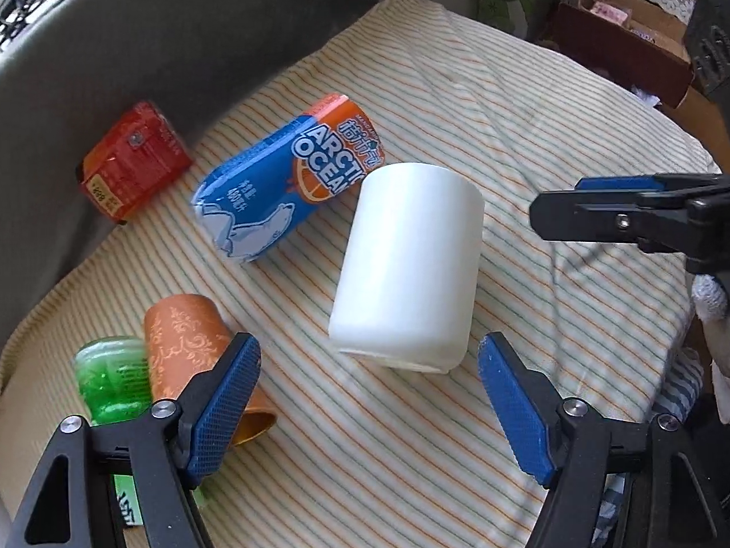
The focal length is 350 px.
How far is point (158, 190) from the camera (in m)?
0.277
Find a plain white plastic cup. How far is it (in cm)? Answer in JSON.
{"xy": [410, 264], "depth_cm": 15.4}
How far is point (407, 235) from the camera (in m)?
0.159
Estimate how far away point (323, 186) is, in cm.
21.8
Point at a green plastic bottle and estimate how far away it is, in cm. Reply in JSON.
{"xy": [110, 378], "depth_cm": 15.4}
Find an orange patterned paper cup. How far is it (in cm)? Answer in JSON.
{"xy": [187, 338], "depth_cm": 16.7}
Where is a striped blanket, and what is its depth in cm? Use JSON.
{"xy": [519, 121], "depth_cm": 26.9}
